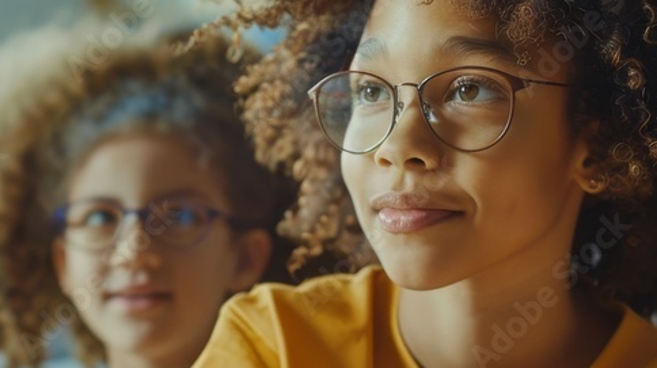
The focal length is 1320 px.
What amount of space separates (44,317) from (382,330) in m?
0.72

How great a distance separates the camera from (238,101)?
142cm

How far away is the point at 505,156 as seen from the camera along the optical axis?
99cm

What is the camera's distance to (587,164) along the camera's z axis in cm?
106

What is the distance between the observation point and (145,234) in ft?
4.96

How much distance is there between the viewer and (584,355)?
1113 mm

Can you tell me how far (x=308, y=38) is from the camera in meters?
1.16

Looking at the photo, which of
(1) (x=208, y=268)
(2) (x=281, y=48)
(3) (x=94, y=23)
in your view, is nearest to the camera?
(2) (x=281, y=48)

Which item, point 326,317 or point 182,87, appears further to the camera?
point 182,87

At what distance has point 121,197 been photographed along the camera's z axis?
60.8 inches

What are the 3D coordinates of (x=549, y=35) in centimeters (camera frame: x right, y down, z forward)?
(17, -11, 102)

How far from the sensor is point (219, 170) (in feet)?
5.05

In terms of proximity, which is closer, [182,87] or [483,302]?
[483,302]

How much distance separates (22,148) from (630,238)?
33.6 inches

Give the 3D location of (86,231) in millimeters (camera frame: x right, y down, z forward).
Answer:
(-288, 56, 1553)

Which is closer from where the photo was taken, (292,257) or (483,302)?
(483,302)

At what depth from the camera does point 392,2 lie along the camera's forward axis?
1052 mm

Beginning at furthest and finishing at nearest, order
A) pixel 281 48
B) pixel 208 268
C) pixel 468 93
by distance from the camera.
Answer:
pixel 208 268 > pixel 281 48 > pixel 468 93

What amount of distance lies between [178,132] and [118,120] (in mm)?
89

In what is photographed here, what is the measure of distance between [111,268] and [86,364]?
278 mm

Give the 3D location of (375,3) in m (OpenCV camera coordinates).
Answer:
(0.04, -0.15, 1.08)

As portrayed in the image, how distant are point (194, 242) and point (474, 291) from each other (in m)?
0.51

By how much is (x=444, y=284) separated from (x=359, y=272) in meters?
0.20
